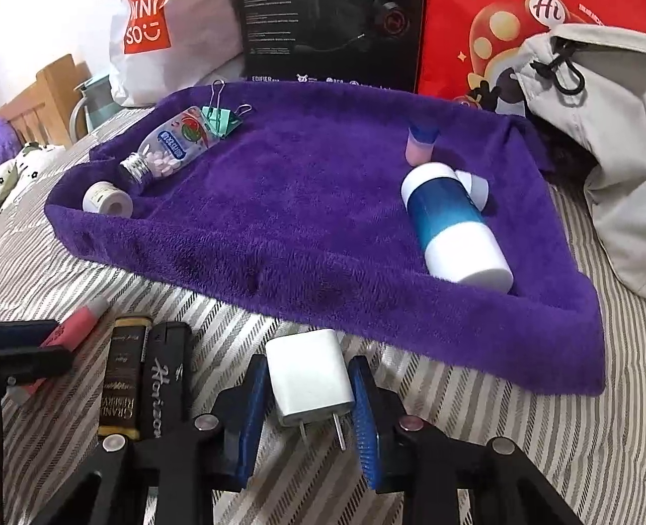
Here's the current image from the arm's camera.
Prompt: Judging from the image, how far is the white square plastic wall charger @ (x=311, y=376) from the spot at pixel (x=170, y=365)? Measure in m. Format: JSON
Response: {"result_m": 0.062}

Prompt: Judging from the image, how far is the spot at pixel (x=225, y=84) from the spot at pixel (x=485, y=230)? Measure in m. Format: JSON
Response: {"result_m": 0.278}

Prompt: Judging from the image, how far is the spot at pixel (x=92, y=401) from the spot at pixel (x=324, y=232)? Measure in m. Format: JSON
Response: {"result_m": 0.153}

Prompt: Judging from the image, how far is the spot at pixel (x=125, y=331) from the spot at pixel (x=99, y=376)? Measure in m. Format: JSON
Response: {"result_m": 0.030}

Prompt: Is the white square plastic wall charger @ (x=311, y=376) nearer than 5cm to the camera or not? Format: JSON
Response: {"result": false}

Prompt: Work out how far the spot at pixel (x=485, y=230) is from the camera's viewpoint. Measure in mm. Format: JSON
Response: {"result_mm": 125}

